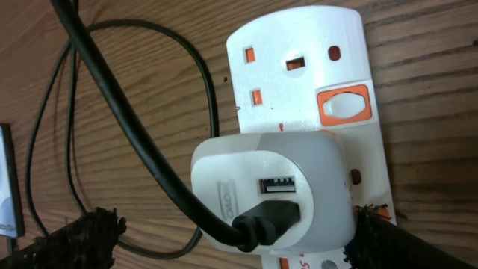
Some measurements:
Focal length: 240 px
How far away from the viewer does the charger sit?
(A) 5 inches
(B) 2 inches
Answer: B
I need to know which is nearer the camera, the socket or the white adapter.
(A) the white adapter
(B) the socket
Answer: A
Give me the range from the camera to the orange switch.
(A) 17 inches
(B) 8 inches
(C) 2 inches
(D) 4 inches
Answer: D
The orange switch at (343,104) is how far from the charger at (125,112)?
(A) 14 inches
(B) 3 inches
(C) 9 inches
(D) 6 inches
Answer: B
